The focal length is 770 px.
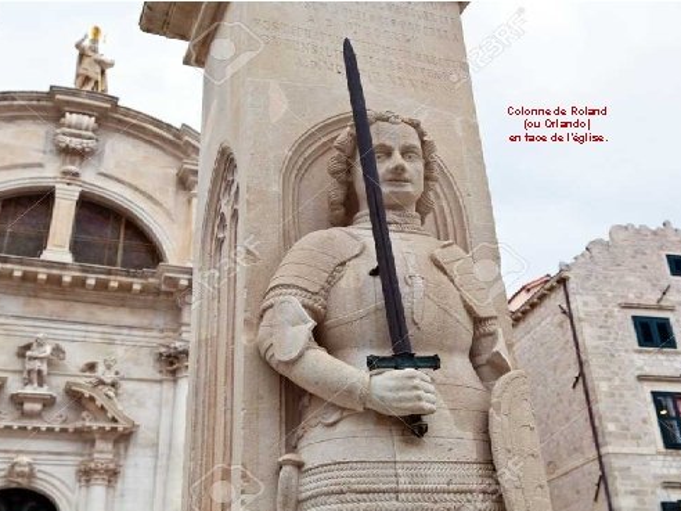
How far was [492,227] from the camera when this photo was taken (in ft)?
17.2

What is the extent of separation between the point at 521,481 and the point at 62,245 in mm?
18980

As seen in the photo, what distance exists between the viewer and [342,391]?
3604 millimetres

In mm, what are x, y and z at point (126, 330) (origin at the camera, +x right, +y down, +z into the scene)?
(-5536, 1935, 19958)

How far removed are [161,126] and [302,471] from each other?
21.2 meters

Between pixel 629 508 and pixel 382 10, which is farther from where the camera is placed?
pixel 629 508

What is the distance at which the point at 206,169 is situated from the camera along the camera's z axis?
626cm

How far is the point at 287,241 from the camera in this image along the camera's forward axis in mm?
4609

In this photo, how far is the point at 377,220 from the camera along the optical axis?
12.9ft

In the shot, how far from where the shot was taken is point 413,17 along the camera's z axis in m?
6.10

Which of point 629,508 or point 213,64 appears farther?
point 629,508

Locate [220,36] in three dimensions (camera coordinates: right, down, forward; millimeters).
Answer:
(-969, -1771, 6224)

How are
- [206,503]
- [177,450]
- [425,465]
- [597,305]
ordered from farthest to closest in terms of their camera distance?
1. [597,305]
2. [177,450]
3. [206,503]
4. [425,465]

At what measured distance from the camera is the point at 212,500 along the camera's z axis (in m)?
4.90

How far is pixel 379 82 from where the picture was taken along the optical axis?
18.2 feet

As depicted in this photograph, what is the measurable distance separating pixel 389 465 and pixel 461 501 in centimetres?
38

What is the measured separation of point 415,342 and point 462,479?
73cm

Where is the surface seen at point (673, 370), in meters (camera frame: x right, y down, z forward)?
(9.56, 3.30, 21.83)

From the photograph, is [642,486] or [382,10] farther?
[642,486]

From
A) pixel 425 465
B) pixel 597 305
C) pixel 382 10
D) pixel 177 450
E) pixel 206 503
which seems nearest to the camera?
pixel 425 465

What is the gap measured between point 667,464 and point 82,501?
14.9 metres

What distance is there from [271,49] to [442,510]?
333 centimetres

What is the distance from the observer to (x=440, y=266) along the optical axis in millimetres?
4290
